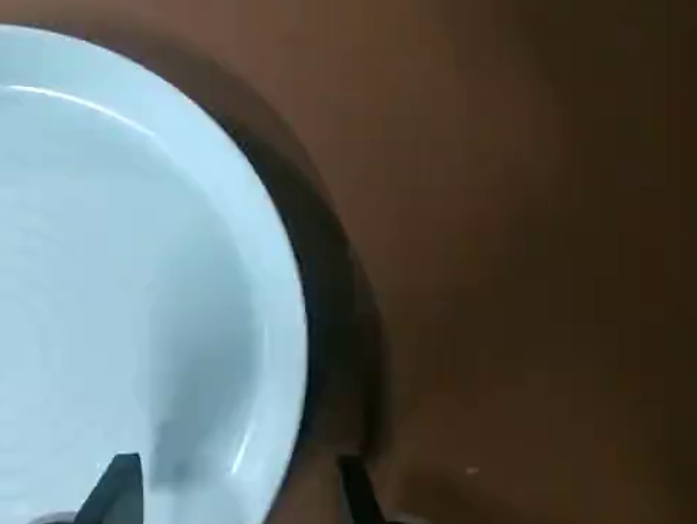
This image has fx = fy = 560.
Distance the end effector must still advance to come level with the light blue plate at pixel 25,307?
11 millimetres
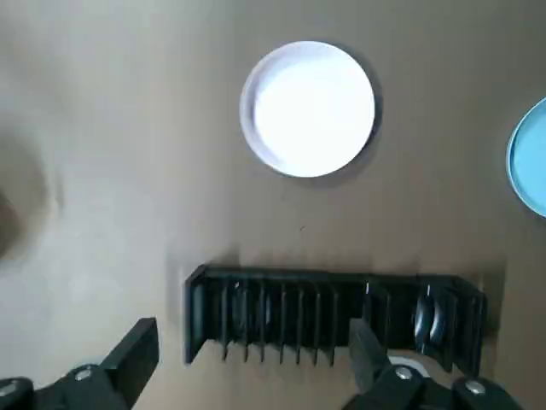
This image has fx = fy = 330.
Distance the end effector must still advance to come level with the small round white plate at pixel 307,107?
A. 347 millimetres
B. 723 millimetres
A
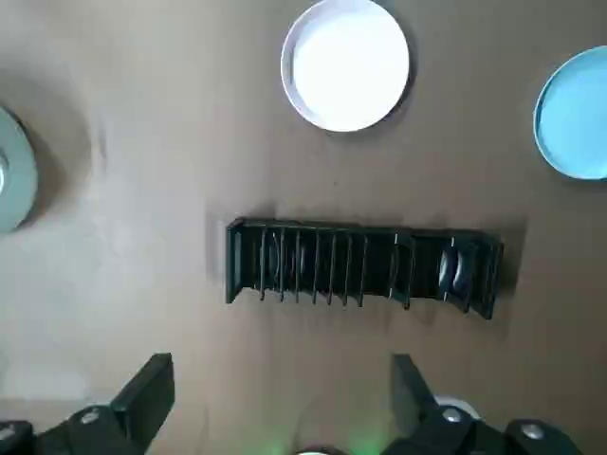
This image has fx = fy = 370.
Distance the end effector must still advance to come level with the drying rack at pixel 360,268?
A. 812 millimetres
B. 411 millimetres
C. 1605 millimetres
B
